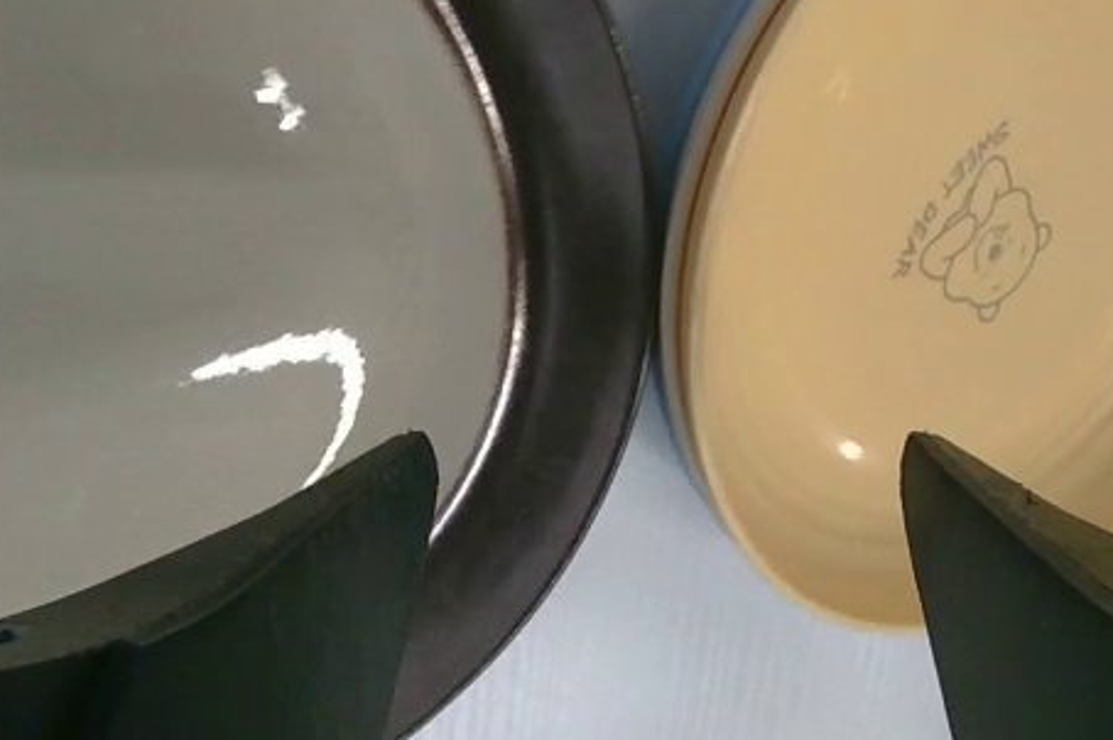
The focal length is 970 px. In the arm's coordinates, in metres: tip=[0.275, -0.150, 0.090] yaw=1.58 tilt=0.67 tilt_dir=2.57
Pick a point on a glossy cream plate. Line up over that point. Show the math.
Glossy cream plate: pixel (197, 260)
Going straight down, the gripper lands at: (575, 362)
Offset right in the picture ≈ -0.065 m
Offset up in the picture ≈ 0.025 m
Picture right, in the arm's axes = (cos(yaw), sin(yaw)) = (cos(1.58), sin(1.58)) = (-0.009, 1.000)
Picture up, in the arm's axes = (-sin(yaw), cos(yaw)) = (-1.000, -0.009)
Move = offset right * picture right + offset up * picture up = -0.065 * (-0.009, 1.000) + 0.025 * (-1.000, -0.009) = (-0.024, -0.065) m
Goal = tip + move = (0.275, -0.150) + (-0.024, -0.065) = (0.251, -0.215) m
Distance to move = sqrt((-0.024)^2 + (-0.065)^2) = 0.069 m
Already lined up (within 0.02 m)? 0.069 >= 0.02, so no
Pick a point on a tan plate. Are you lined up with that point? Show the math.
Tan plate: pixel (1016, 182)
Going straight down, the gripper lands at: (575, 362)
Offset right in the picture ≈ 0.118 m
Offset up in the picture ≈ 0.024 m
Picture right, in the arm's axes = (cos(yaw), sin(yaw)) = (cos(1.58), sin(1.58)) = (-0.009, 1.000)
Picture up, in the arm's axes = (-sin(yaw), cos(yaw)) = (-1.000, -0.009)
Move = offset right * picture right + offset up * picture up = 0.118 * (-0.009, 1.000) + 0.024 * (-1.000, -0.009) = (-0.025, 0.118) m
Goal = tip + move = (0.275, -0.150) + (-0.025, 0.118) = (0.250, -0.032) m
Distance to move = sqrt((-0.025)^2 + 0.118^2) = 0.121 m
Lined up (within 0.02 m)? 0.121 >= 0.02, so no
